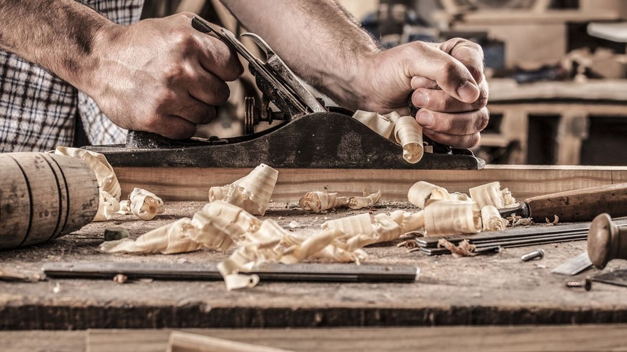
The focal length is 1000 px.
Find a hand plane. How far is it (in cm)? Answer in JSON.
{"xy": [288, 136], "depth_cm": 96.6}
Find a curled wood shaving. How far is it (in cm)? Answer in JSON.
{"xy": [192, 232], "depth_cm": 70.6}
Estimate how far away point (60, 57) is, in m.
0.969
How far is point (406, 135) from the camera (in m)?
0.961
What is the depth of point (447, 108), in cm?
99.2
